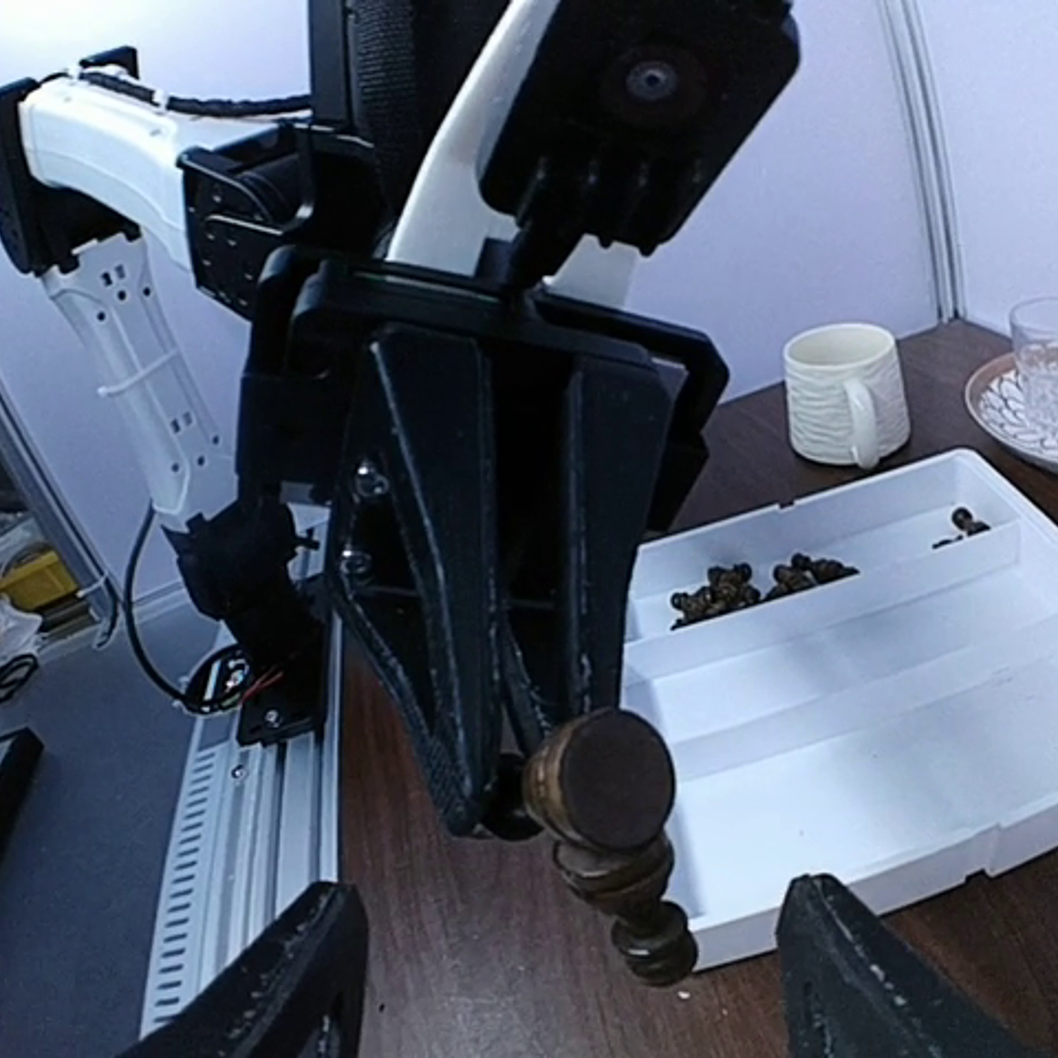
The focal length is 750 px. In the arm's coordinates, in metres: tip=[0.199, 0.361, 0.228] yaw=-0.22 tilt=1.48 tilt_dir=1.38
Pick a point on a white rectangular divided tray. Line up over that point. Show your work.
White rectangular divided tray: pixel (900, 728)
Going straight down, the gripper lands at: (573, 923)
Offset right in the picture ≈ 0.114 m
Offset up in the picture ≈ 0.193 m
Picture right, in the arm's axes = (cos(yaw), sin(yaw)) = (cos(-0.22), sin(-0.22)) = (0.976, -0.218)
Picture up, in the arm's axes = (-sin(yaw), cos(yaw)) = (0.218, 0.976)
Move = offset right × picture right + offset up × picture up = 0.114 × (0.976, -0.218) + 0.193 × (0.218, 0.976) = (0.153, 0.164) m
Target = tip + move = (0.199, 0.361) + (0.153, 0.164) = (0.352, 0.525) m
Distance to move = √(0.153² + 0.164²) = 0.224 m
Already lined up (within 0.02 m)? 0.224 ≥ 0.02, so no
